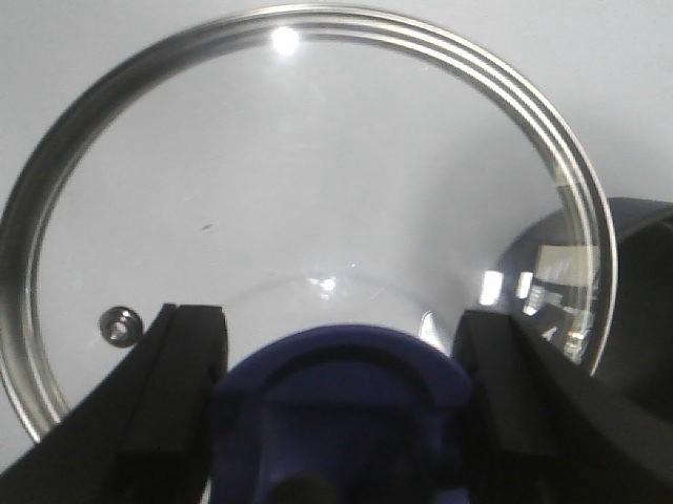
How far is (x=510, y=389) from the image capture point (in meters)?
0.090

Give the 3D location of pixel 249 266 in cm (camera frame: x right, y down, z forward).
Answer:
(-5.0, 2.1, 29.3)

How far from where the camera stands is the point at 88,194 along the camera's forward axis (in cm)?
28.3

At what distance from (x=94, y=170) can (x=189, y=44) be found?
0.154 m

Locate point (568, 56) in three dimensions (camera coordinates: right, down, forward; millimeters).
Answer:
(129, -96, 290)

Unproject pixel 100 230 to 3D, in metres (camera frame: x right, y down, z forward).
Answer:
(-0.130, 0.001, 0.286)

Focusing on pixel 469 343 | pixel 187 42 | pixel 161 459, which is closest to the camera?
pixel 161 459

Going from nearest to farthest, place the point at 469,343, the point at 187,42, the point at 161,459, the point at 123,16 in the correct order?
1. the point at 161,459
2. the point at 469,343
3. the point at 187,42
4. the point at 123,16

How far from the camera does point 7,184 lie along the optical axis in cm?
28.0

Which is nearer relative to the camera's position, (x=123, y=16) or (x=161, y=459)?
(x=161, y=459)

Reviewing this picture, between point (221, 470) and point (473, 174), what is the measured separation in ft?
0.777

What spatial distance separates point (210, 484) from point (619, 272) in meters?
0.285

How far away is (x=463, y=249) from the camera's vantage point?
0.300 meters

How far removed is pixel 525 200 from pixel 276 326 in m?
0.161

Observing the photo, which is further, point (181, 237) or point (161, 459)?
point (181, 237)

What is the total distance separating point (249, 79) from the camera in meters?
0.281

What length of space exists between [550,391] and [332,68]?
0.760 feet

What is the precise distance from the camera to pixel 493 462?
3.13 inches

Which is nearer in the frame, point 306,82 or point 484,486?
point 484,486

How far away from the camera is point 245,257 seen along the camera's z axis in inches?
11.52

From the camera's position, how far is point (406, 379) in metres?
0.093

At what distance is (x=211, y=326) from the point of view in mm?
104
